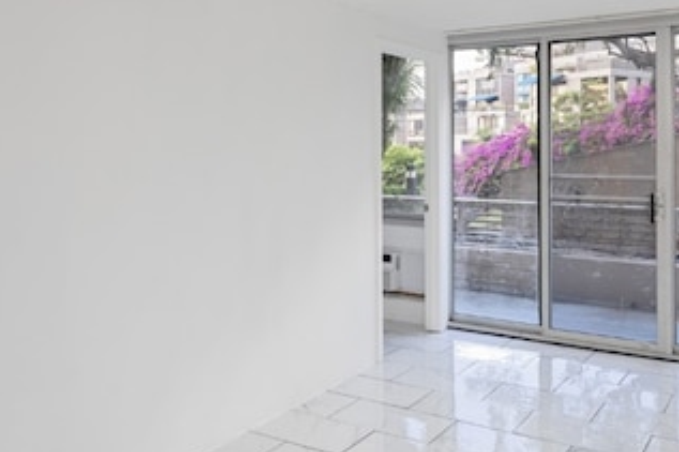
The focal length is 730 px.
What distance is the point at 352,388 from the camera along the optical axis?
4.16m

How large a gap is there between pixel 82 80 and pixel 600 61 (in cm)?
330

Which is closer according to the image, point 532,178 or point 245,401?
point 245,401

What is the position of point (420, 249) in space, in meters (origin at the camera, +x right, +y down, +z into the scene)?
(0.66, 0.19, 5.78)

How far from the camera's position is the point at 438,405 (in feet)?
12.5

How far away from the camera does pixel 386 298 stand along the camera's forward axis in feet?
19.4

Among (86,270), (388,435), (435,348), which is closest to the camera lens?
(86,270)

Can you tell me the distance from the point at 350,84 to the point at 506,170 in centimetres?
155

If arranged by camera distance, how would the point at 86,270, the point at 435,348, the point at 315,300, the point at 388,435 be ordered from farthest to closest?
the point at 435,348, the point at 315,300, the point at 388,435, the point at 86,270

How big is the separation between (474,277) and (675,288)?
1.57 metres

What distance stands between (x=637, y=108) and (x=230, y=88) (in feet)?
8.68

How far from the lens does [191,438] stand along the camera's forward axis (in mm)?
3287

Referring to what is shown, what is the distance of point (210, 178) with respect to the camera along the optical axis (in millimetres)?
3384

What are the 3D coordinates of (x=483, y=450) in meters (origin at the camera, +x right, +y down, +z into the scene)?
(0.66, 1.03, 3.19)

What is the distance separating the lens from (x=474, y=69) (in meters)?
5.34

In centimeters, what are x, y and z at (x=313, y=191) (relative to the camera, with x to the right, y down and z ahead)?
(-13, -18, 403)

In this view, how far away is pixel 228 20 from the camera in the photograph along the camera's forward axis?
346 centimetres

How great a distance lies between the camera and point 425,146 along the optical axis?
5.39 m

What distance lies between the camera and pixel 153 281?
3122mm

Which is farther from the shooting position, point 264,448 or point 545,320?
point 545,320

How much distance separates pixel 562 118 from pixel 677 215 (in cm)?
103

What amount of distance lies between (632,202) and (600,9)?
1247 mm

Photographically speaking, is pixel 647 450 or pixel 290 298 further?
pixel 290 298
